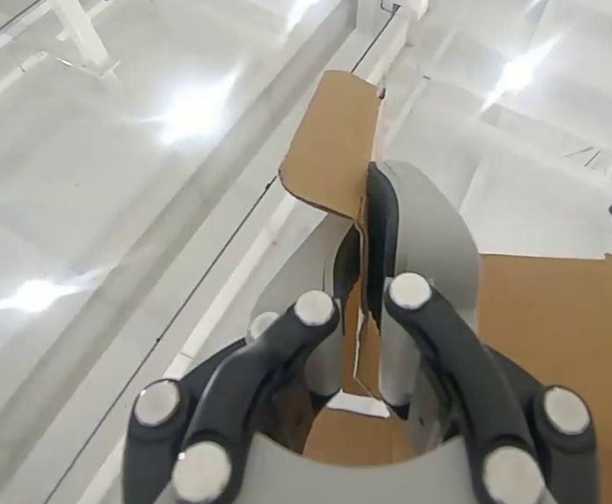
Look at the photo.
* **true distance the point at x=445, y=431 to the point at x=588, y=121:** 4.83 metres
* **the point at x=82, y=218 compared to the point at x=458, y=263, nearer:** the point at x=458, y=263
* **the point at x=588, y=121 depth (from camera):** 3.80 metres
